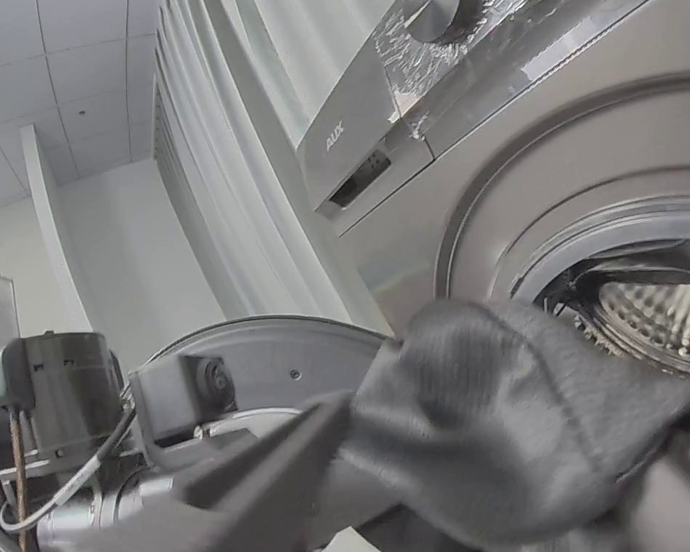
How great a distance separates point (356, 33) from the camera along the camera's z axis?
978mm

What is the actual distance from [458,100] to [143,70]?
346.2 centimetres

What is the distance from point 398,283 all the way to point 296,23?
121.8cm

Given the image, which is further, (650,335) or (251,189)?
(251,189)

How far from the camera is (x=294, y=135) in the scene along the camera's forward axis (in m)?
1.429

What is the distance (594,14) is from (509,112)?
7.8 cm

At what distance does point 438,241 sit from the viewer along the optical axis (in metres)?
0.310

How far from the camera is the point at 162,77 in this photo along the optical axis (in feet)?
8.237

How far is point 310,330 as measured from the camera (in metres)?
0.370

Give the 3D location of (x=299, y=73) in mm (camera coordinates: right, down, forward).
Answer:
(-200, -724, 1290)

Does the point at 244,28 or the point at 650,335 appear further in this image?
the point at 244,28

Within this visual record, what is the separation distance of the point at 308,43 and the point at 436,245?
1.174 metres

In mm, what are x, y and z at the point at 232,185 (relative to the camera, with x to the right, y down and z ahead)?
(-580, -438, 1927)

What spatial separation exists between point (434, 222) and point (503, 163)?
0.085 metres

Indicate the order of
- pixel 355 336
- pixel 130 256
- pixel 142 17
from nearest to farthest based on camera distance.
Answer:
pixel 355 336 < pixel 142 17 < pixel 130 256

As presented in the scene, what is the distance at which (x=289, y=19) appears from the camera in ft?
3.968

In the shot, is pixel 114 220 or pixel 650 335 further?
pixel 114 220

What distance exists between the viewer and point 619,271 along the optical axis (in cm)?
47.1

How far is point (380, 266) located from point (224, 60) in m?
1.530

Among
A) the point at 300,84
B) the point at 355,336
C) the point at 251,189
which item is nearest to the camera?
the point at 355,336

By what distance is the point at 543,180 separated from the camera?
215 mm

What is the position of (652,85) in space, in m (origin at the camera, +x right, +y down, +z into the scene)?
(0.146, -0.090, 0.127)

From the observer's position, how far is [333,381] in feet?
1.175
